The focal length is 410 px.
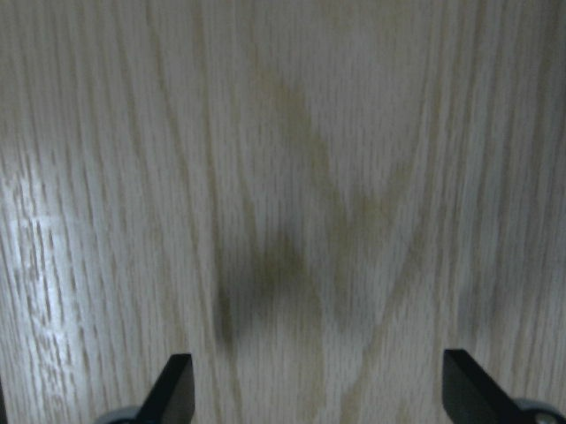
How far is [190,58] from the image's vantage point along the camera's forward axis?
16.5 cm

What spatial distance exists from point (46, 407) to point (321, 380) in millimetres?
126

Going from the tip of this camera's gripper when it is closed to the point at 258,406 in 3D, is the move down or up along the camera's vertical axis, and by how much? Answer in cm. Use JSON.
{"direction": "down", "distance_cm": 3.3}

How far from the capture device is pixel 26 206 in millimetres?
172

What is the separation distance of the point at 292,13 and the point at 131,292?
13.5 cm

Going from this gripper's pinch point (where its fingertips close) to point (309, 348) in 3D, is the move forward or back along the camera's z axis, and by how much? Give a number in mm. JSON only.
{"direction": "forward", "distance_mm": 27}

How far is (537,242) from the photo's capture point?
0.598 feet

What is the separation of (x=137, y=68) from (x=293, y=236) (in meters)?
0.09

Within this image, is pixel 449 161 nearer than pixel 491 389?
No

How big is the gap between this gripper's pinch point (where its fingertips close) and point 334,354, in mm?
31

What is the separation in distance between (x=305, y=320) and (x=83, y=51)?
14.6cm

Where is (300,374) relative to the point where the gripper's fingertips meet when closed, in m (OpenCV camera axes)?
(-0.005, 0.017, 0.029)

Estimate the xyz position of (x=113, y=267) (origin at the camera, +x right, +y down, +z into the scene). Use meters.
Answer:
(-0.074, 0.023, 0.178)

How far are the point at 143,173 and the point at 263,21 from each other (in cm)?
7.9

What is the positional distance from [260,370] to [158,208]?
3.42 inches

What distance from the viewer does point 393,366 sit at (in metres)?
0.19

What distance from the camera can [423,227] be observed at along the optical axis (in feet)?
0.59

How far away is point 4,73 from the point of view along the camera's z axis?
16.3cm

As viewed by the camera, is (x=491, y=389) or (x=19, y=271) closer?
(x=491, y=389)

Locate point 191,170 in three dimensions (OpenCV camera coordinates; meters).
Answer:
(-0.039, -0.018, 0.172)

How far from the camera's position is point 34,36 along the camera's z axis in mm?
161

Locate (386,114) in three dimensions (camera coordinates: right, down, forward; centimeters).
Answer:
(4.2, -4.1, 17.1)

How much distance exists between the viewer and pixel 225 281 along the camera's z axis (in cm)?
18.1

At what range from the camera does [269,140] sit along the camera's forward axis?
0.562ft
